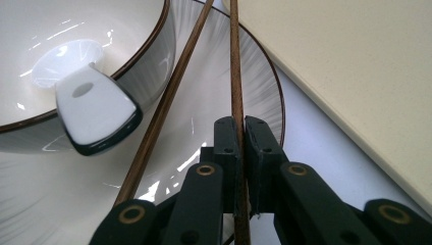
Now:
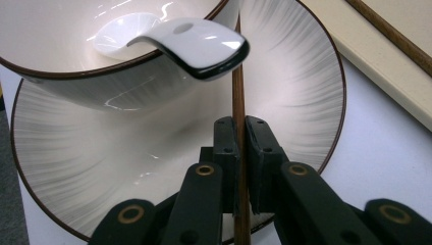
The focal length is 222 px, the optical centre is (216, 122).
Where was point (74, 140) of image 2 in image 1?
[10, 179]
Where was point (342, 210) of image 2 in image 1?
on the gripper
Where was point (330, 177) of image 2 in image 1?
hidden
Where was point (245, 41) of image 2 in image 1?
[137, 108]
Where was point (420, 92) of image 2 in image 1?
[361, 116]
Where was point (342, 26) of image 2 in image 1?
[292, 49]
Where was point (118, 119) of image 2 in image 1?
[62, 153]
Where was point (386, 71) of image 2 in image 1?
[331, 96]
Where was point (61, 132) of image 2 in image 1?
out of view
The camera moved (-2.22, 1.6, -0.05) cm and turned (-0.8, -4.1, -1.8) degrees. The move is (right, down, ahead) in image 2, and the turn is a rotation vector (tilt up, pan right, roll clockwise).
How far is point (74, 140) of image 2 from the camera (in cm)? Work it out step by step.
In image 1: (10, 179)
Lens distortion: small
Corrected for the turn = (10, 179) rotated by (0.8, 4.1, 1.8) degrees = (37, 167)
Disparity in x = 37 − 74 = -37 px
Pixels from centre = 37 − 216 = -179 px
Depth = (focal length × move right − pixels from centre × move ahead) ÷ disparity = (222 × (-2.22) − (-179) × (-0.05)) ÷ (-37) = (-492.84 − 8.95) ÷ (-37) = -501.79 ÷ (-37) = 13.6 cm
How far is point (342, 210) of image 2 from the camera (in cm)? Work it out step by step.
In image 1: it moves with the camera, so can't triangulate
Depth ≈ 5.3 cm
